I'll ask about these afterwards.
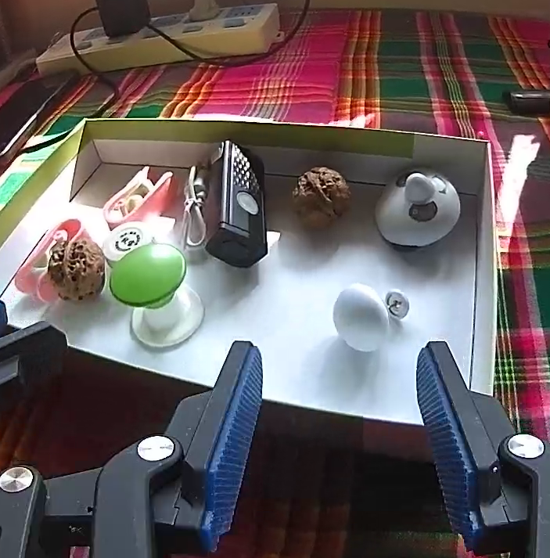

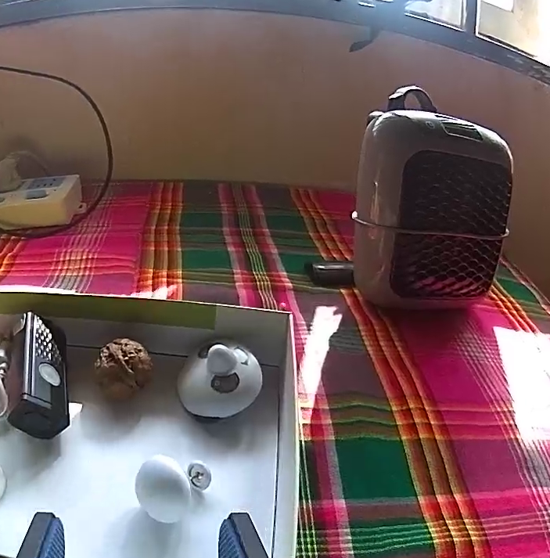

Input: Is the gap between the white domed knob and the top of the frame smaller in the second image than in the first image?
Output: no
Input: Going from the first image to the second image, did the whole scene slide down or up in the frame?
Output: down
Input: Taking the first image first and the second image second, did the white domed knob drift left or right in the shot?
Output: left
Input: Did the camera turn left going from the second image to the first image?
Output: yes
